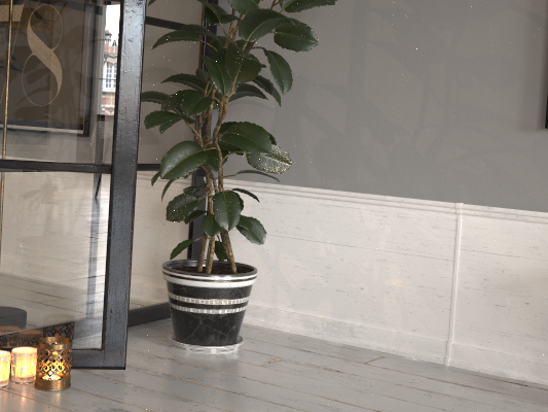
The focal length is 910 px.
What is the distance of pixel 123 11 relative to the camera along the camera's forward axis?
2875 millimetres

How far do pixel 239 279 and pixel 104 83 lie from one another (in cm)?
87

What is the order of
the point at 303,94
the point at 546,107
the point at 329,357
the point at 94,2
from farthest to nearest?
the point at 303,94, the point at 329,357, the point at 546,107, the point at 94,2

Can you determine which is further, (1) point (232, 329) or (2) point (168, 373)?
(1) point (232, 329)

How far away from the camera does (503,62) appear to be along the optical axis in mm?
3233

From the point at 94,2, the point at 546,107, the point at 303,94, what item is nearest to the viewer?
the point at 94,2

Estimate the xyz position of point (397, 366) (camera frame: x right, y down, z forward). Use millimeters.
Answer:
(446, 576, 3310)

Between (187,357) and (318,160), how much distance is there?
97cm

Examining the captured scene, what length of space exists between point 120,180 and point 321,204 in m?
1.01

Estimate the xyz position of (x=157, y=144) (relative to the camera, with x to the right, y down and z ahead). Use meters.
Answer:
(-0.47, -0.25, 3.69)

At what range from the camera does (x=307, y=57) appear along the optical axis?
3675mm

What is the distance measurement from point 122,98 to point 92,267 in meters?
0.55

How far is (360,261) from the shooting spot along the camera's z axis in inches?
141

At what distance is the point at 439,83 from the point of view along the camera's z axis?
3.37 metres

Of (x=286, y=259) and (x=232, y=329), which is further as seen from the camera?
(x=286, y=259)

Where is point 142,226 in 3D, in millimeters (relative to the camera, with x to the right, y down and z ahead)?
(-529, 79, 3664)

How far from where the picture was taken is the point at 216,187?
3.42 meters

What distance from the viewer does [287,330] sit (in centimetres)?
374

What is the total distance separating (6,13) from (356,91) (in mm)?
1383

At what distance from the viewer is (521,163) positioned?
321cm

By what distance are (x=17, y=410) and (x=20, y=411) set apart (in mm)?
10

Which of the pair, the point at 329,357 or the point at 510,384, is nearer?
the point at 510,384

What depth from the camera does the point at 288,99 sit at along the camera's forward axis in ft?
12.2
